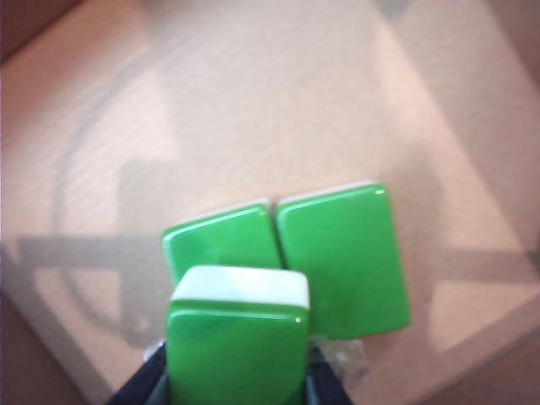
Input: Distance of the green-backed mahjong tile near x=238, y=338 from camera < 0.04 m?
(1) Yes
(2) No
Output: (2)
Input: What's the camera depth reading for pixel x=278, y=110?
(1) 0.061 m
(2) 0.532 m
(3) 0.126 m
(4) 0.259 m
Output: (3)
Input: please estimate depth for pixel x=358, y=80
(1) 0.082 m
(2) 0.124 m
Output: (2)
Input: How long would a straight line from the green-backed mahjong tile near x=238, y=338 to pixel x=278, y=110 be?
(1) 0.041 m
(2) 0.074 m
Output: (2)
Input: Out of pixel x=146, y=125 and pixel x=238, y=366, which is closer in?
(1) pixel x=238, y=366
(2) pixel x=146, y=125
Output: (1)
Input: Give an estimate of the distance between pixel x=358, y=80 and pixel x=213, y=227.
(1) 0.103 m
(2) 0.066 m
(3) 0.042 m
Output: (2)
